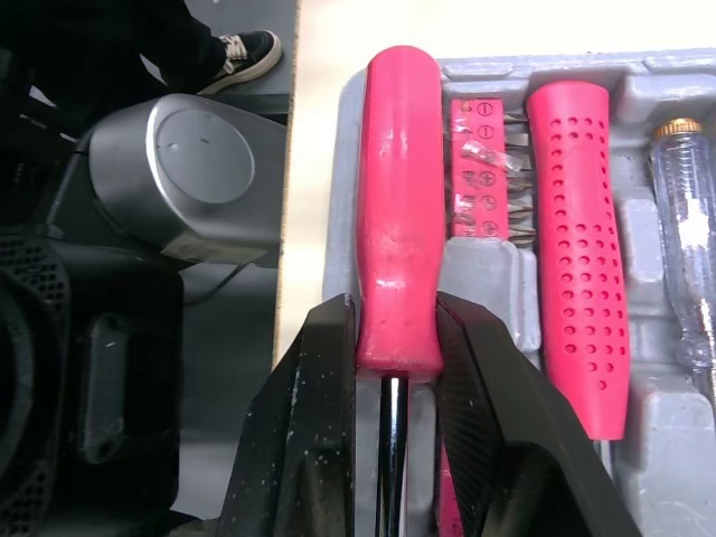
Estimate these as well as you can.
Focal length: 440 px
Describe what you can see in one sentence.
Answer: My black gripper fingers are on either side of a pink-handled tool above a grey tray of tools on a light tabletop, with dark equipment and someone's shoe off to the left.
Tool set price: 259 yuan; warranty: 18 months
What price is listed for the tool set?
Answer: 259 yuan
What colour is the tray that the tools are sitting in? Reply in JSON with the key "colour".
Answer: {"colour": "grey"}
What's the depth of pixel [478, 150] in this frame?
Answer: 131 mm
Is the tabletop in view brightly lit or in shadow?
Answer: Brightly lit.
